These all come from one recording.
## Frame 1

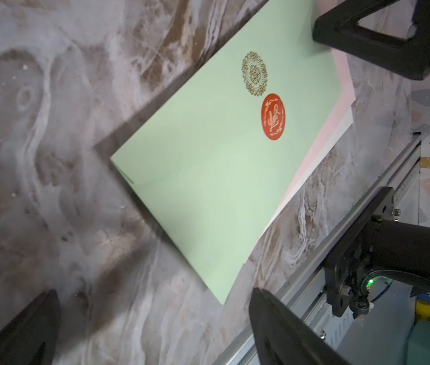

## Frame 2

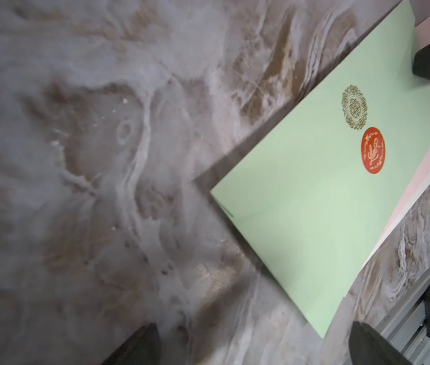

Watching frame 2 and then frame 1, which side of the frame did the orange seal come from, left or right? Right.
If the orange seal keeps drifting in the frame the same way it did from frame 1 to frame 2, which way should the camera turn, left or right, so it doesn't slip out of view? Right.
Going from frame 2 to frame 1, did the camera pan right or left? Right.
